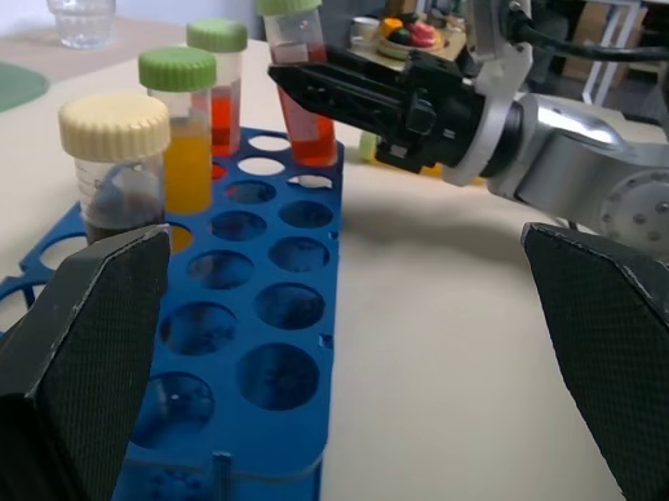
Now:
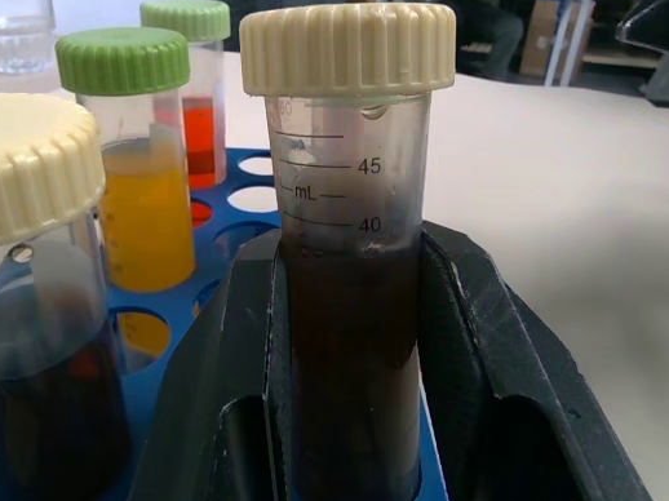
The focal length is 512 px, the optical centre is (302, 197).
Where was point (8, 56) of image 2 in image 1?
[75, 32]
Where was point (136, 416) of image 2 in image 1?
[168, 273]
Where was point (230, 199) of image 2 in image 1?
[240, 164]
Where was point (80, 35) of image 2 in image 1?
[153, 52]
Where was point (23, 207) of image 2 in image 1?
[132, 147]
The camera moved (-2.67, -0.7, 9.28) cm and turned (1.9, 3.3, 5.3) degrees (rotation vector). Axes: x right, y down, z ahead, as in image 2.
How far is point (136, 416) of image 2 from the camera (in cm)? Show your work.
In image 1: (168, 273)
Lens distortion: small
With the camera's turn undone = (168, 273) rotated by (-1.9, -3.3, -5.3) degrees = (144, 306)
Parallax in y = 306 - 416 = -110 px
Pixels from centre = 306 - 197 = 109 px
Depth = (focal length × move down - pixels from centre × move ahead) / parallax = (512 × (-0.7) - 109 × 9.28) / (-110) = (-358.4 - 1011.52) / (-110) = -1369.92 / (-110) = 12.5 cm
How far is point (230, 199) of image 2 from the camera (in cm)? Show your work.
In image 1: (240, 164)
Lens distortion: small
With the camera's turn undone = (240, 164) rotated by (-1.9, -3.3, -5.3) degrees = (208, 188)
Parallax in x = 208 - 230 = -22 px
Pixels from centre = 208 - 302 = -94 px
Depth = (focal length × move right - pixels from centre × move ahead) / parallax = (512 × (-2.67) - (-94) × 9.28) / (-22) = (-1367.04 - (-872.32)) / (-22) = -494.72 / (-22) = 22.5 cm
